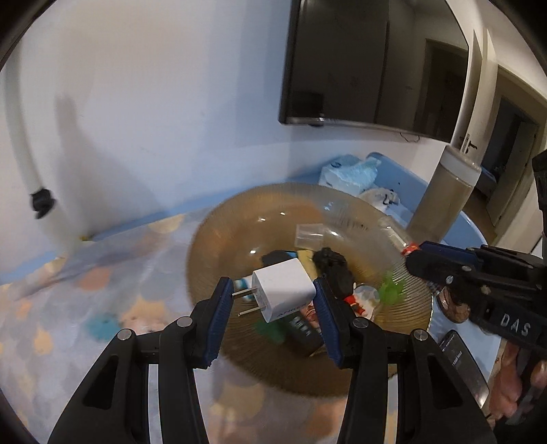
farther from lens, point 134,305 or point 167,127: point 167,127
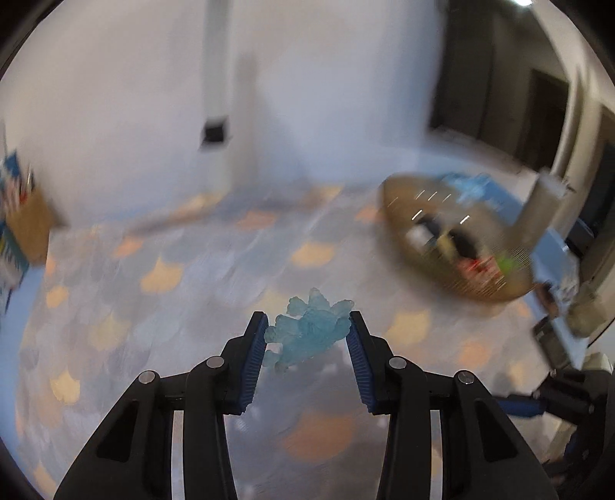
farther from lens, point 147,150 or point 235,354: point 147,150
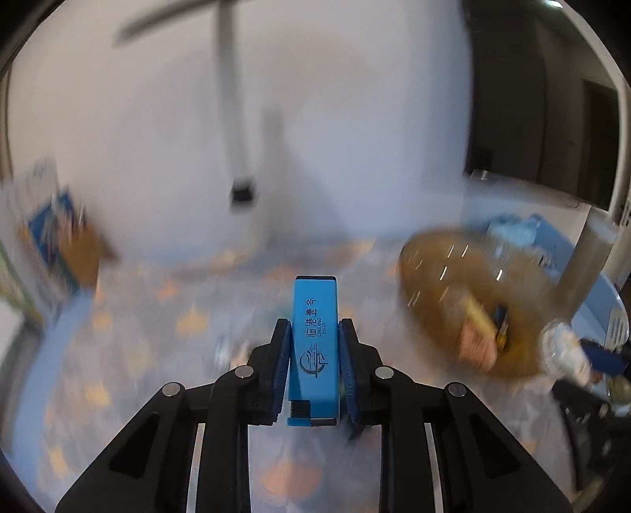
farther from lens, point 135,336 or point 483,375: point 135,336
